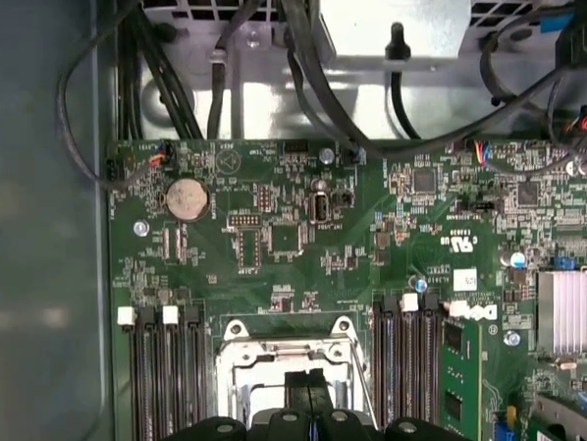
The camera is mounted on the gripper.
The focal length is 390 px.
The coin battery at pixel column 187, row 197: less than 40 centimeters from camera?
yes
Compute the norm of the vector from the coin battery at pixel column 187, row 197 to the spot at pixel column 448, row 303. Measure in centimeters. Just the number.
13.9
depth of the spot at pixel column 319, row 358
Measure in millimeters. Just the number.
195
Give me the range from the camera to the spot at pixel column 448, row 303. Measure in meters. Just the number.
0.194
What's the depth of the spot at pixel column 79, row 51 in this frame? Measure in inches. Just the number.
6.6
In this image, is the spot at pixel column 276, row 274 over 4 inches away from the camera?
yes
